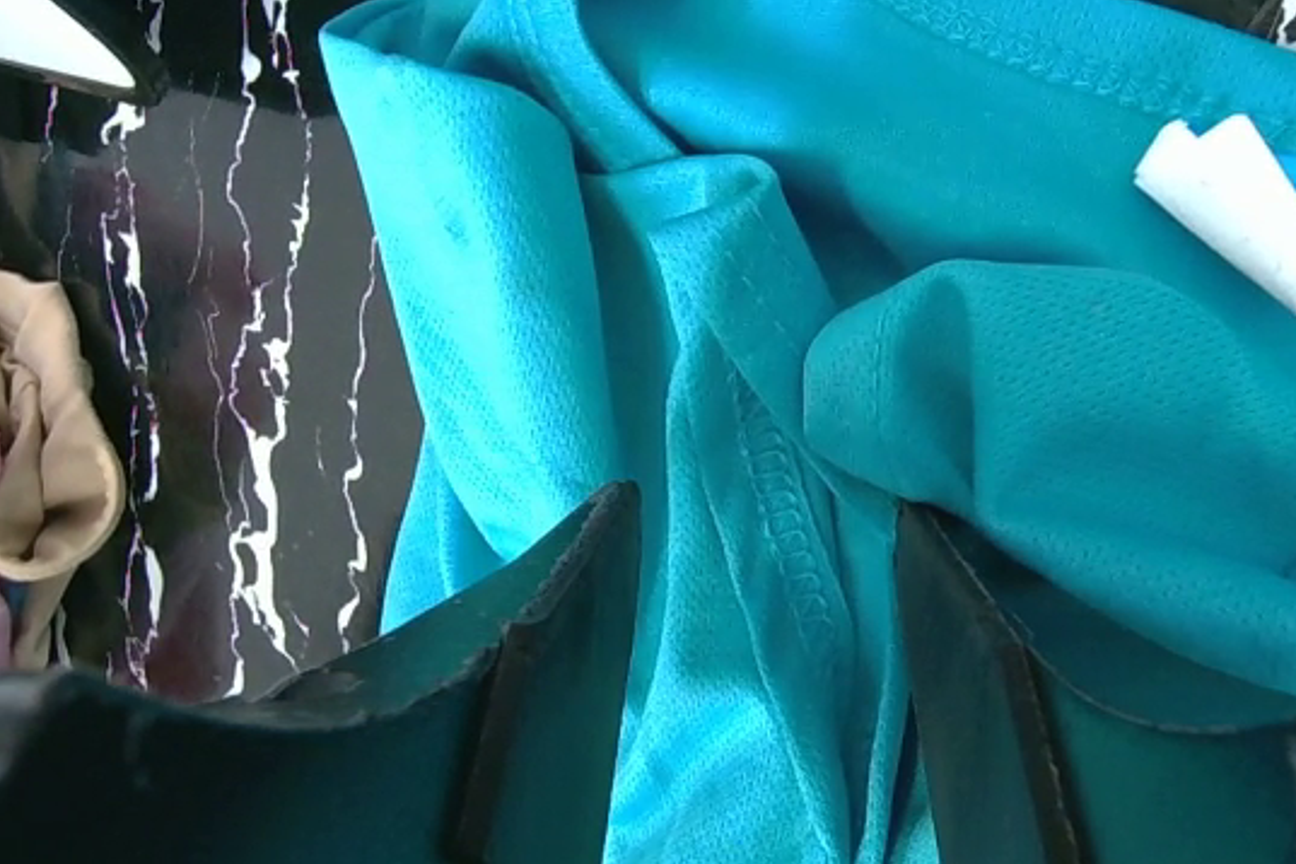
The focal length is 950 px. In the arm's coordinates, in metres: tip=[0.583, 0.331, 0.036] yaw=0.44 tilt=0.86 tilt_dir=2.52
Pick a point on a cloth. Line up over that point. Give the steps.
Cloth: at (56, 503)
Spot straight below the gripper: (761, 510)
Error right in the image ≈ -0.245 m
Error up in the image ≈ -0.033 m
Image right, in the arm's axes = (cos(yaw), sin(yaw)) = (cos(0.44), sin(0.44)) = (0.905, 0.426)
Image up, in the arm's axes = (-sin(yaw), cos(yaw)) = (-0.426, 0.905)
Move = error right × image right + error up × image up = -0.245 × (0.905, 0.426) + (-0.033) × (-0.426, 0.905) = (-0.208, -0.134) m
New position = tip + move = (0.583, 0.331) + (-0.208, -0.134) = (0.375, 0.197) m
Distance to move = √((-0.208)² + (-0.134)²) = 0.247 m
Lined up to begin with (within 0.02 m)? 0.247 ≥ 0.02, so no
